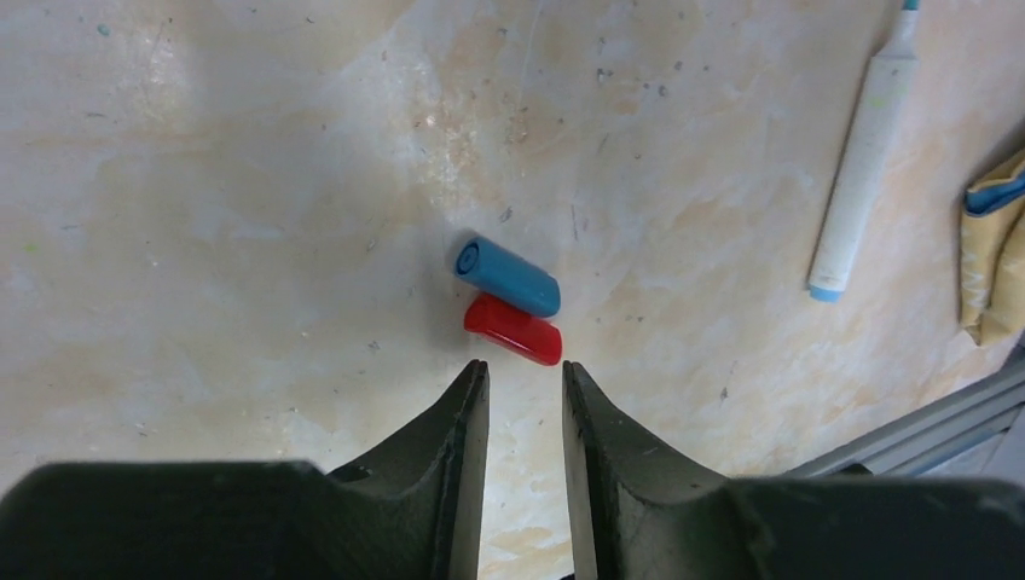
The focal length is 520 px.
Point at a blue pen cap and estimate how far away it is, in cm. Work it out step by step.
Position in the image: (492, 268)
Edges: (500, 297), (521, 258)
Size in pixels = √((521 − 500)² + (297 − 258)²) = 44 px
Actual size ≈ 1.2 cm
Distance from the camera = focal length × actual size ÷ size in pixels = 520 × 1.2 ÷ 44 = 14.2 cm
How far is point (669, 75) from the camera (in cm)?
13.9
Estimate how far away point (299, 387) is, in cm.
13.7
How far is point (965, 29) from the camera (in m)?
0.181
